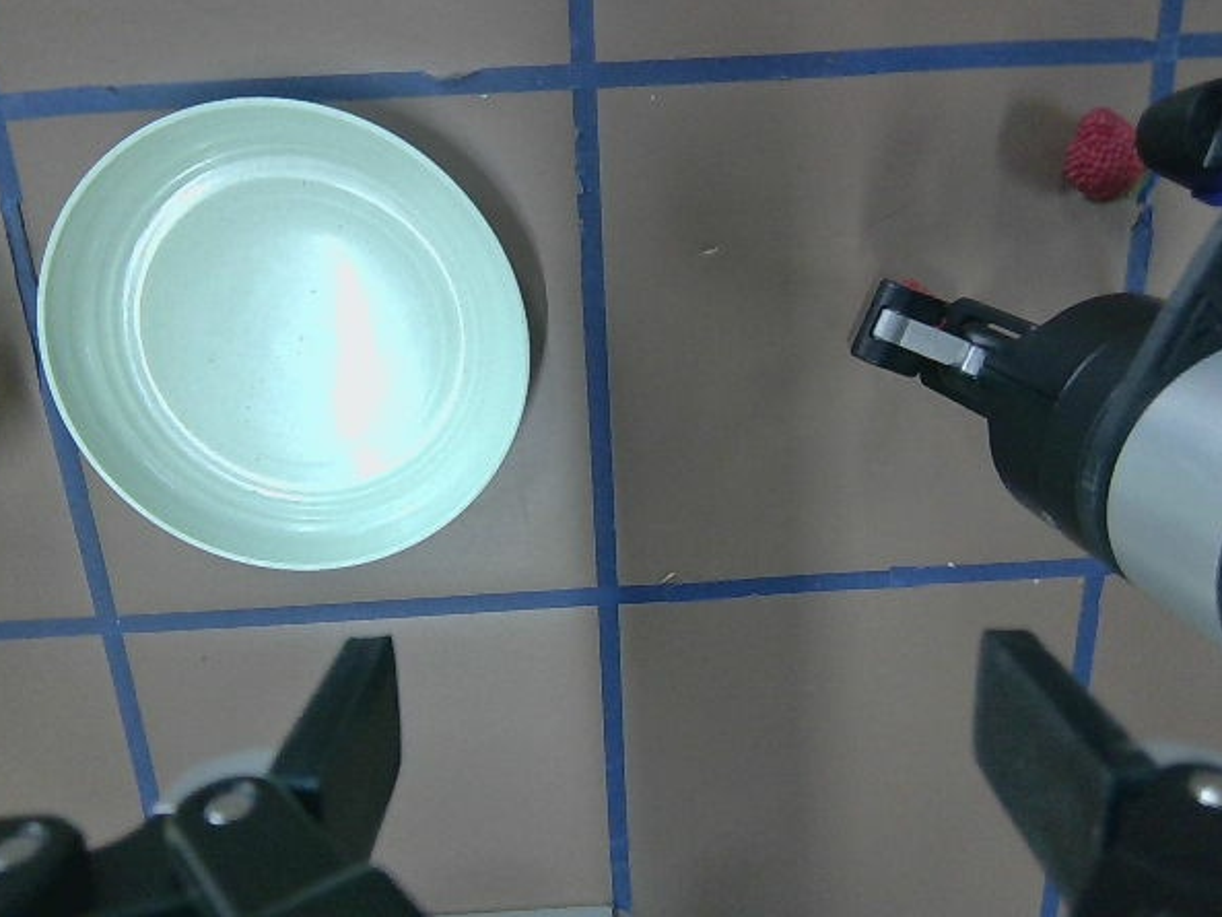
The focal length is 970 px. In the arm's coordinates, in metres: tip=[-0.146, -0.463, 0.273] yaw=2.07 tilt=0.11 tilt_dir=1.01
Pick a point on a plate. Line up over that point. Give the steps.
Plate: pixel (281, 320)
Going straight down, the gripper lands at: (619, 318)
Gap right in the image ≈ -0.146 m
Gap up in the image ≈ 0.004 m
Image right, in the arm's axes = (cos(yaw), sin(yaw)) = (cos(2.07), sin(2.07)) = (-0.479, 0.878)
Image up, in the arm's axes = (-sin(yaw), cos(yaw)) = (-0.878, -0.479)
Move = gap right × image right + gap up × image up = -0.146 × (-0.479, 0.878) + 0.004 × (-0.878, -0.479) = (0.066, -0.130) m
New position = tip + move = (-0.146, -0.463) + (0.066, -0.130) = (-0.080, -0.593) m
Length of the move = √(0.066² + (-0.130)²) = 0.146 m
Already lined up (within 0.02 m)? 0.146 ≥ 0.02, so no
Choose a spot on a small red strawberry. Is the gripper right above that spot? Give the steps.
Small red strawberry: pixel (1101, 163)
Going straight down, the gripper lands at: (619, 318)
Gap right in the image ≈ 0.192 m
Gap up in the image ≈ 0.063 m
Image right, in the arm's axes = (cos(yaw), sin(yaw)) = (cos(2.07), sin(2.07)) = (-0.479, 0.878)
Image up, in the arm's axes = (-sin(yaw), cos(yaw)) = (-0.878, -0.479)
Move = gap right × image right + gap up × image up = 0.192 × (-0.479, 0.878) + 0.063 × (-0.878, -0.479) = (-0.147, 0.138) m
New position = tip + move = (-0.146, -0.463) + (-0.147, 0.138) = (-0.293, -0.325) m
Length of the move = √((-0.147)² + 0.138²) = 0.202 m
Lined up (within 0.02 m)? 0.202 ≥ 0.02, so no
